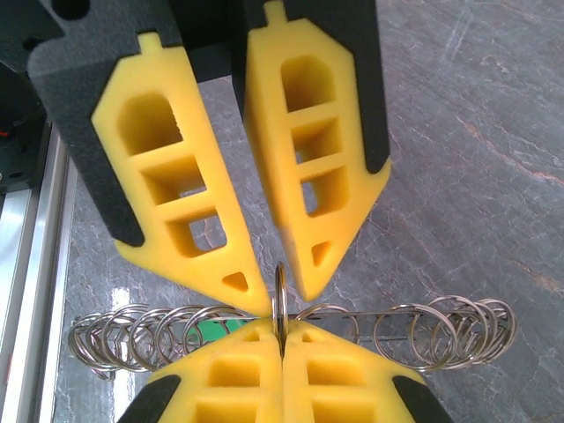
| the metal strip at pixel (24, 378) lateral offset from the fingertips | 175 millimetres to the left |
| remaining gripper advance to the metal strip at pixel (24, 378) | 87 millimetres |
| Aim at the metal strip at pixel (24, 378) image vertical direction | down |
